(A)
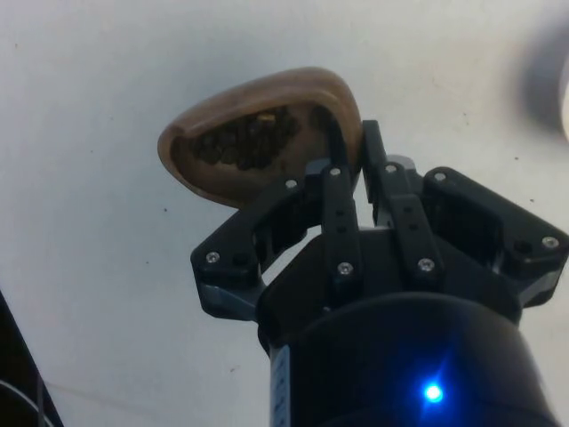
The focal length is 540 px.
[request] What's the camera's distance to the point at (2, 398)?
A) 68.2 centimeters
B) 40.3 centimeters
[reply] A
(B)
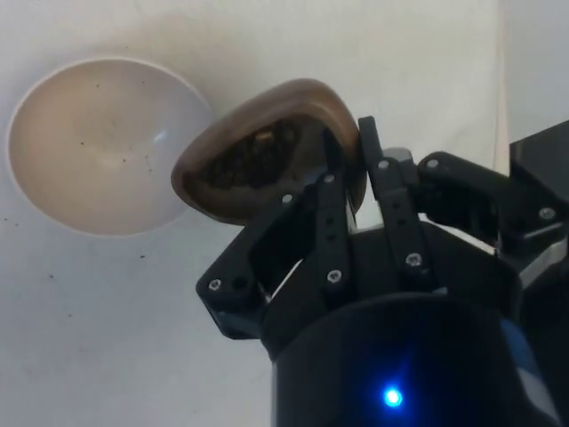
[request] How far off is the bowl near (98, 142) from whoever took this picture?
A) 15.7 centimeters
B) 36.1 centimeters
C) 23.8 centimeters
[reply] B
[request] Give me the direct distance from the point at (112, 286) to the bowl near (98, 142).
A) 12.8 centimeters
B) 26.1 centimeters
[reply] A
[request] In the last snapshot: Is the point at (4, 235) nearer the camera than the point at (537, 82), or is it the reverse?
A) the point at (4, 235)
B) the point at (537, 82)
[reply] A
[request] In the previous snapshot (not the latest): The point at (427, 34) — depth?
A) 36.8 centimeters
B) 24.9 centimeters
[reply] A
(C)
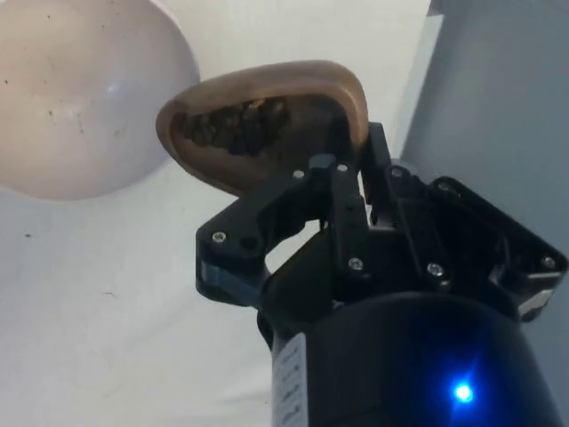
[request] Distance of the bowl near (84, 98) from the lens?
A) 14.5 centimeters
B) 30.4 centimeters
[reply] B
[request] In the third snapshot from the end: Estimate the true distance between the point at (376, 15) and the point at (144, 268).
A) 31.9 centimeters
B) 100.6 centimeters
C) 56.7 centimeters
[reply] A
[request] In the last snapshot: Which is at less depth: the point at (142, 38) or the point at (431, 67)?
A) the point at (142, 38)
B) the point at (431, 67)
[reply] A
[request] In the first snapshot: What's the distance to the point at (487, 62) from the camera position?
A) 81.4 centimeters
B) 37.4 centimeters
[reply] B
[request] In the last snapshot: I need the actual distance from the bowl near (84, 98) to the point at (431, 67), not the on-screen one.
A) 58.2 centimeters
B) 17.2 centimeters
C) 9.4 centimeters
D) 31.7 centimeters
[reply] D
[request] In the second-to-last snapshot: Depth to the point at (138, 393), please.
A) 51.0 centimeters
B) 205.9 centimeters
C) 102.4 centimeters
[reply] A
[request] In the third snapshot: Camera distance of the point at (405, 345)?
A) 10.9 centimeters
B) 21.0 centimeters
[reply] A
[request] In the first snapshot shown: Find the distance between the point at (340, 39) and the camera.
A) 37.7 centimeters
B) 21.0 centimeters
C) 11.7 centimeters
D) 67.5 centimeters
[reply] A
